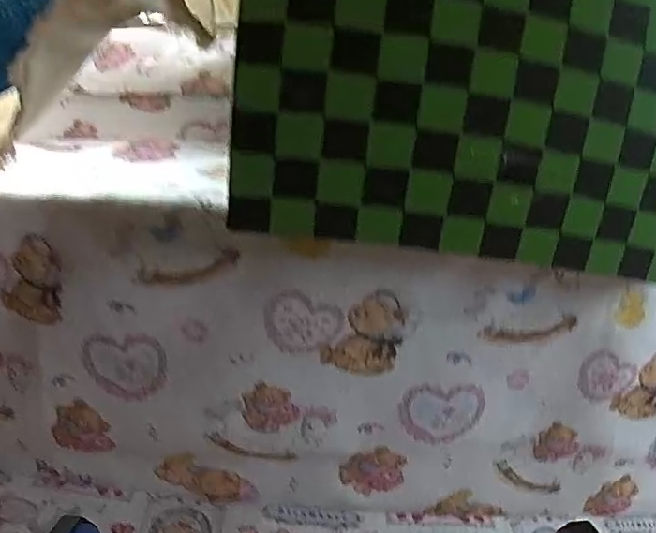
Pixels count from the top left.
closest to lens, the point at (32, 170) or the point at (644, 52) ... the point at (644, 52)
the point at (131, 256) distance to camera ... 20.3 cm
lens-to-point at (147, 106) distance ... 29.0 cm
